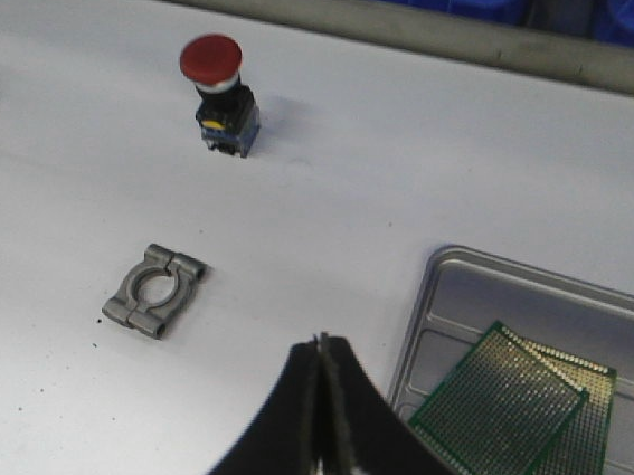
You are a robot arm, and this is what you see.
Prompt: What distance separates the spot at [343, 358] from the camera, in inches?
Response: 4.0 in

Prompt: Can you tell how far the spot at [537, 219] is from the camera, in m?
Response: 0.356 m

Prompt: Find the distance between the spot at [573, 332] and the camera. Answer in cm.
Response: 31.6 cm

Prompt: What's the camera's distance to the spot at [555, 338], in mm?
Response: 315 mm

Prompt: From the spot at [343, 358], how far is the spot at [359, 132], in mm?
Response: 315 mm

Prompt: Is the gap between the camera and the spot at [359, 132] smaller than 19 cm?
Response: no

